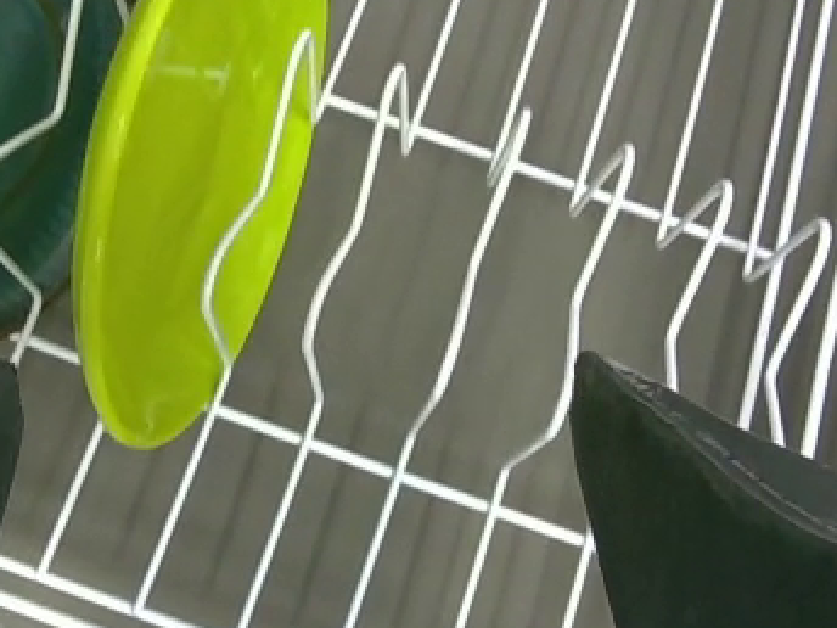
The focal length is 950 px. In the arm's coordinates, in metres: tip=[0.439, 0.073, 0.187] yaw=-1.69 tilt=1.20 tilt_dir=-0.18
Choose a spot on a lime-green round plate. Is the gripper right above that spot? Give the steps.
Lime-green round plate: pixel (188, 103)
Where the gripper would land: (228, 478)
Gap right in the picture ≈ -0.017 m
Gap up in the picture ≈ 0.073 m
Picture right, in the arm's axes = (cos(yaw), sin(yaw)) = (cos(-1.69), sin(-1.69)) = (-0.119, -0.993)
Picture up, in the arm's axes = (-sin(yaw), cos(yaw)) = (0.993, -0.119)
Move = gap right · picture right + gap up · picture up = -0.017 · (-0.119, -0.993) + 0.073 · (0.993, -0.119) = (0.075, 0.008) m
Target = tip + move = (0.439, 0.073) + (0.075, 0.008) = (0.514, 0.081) m
Distance to move = √(0.075² + 0.008²) = 0.075 m
Lined up (within 0.02 m)? 0.075 ≥ 0.02, so no
